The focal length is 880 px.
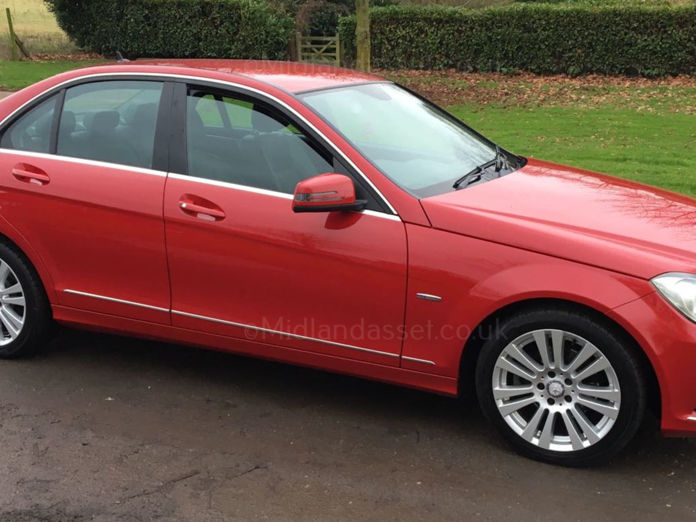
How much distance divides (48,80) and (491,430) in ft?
10.5

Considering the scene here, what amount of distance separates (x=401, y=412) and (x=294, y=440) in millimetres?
626

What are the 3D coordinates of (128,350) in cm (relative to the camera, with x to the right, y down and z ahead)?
(-134, 55, 539)

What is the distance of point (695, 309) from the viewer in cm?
358

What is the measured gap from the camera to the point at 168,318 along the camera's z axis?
4.58 meters

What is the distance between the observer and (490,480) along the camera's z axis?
3750 mm

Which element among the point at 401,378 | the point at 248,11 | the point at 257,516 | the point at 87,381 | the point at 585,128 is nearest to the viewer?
the point at 257,516

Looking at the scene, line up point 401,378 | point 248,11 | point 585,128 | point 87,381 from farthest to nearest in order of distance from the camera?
point 248,11 → point 585,128 → point 87,381 → point 401,378

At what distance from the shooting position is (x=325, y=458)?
3.98m

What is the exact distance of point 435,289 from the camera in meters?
3.92

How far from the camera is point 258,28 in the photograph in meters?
26.6

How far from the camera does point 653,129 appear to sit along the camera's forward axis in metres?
14.1

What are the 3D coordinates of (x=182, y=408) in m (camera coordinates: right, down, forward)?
(-0.84, 0.75, 4.52)

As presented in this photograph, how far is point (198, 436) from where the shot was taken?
13.8ft

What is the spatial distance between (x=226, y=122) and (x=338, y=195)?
0.91 metres

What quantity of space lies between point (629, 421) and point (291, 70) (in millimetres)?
2657

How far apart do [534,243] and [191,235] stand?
171 cm

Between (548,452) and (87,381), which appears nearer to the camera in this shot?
(548,452)

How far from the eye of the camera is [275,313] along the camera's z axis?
14.1ft

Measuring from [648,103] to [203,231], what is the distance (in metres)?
15.8

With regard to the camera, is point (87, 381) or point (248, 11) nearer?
point (87, 381)

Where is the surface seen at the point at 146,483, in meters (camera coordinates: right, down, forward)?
(-0.86, 0.95, 3.77)

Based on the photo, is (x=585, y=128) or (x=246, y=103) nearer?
(x=246, y=103)
